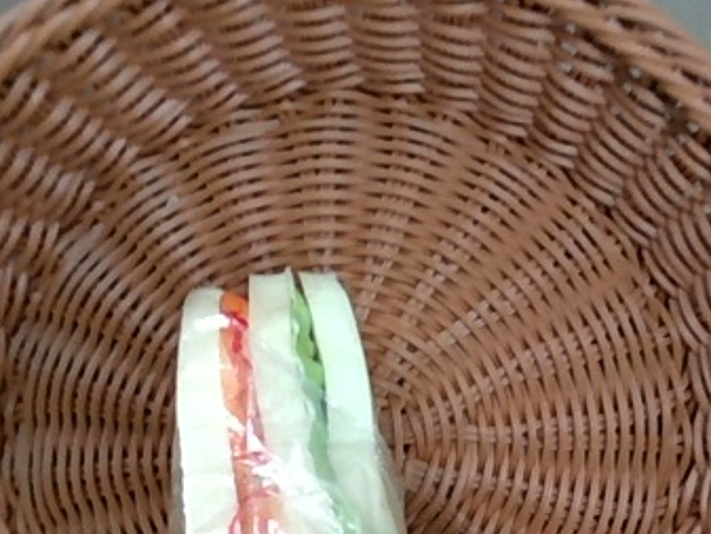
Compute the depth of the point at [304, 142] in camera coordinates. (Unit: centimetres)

26.1 centimetres, roughly.

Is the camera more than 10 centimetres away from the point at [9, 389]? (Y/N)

Y.

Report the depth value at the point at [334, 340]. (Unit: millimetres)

I'd say 220 millimetres.

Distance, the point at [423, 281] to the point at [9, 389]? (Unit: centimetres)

roughly 13.7 centimetres

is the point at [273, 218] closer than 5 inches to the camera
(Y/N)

N.

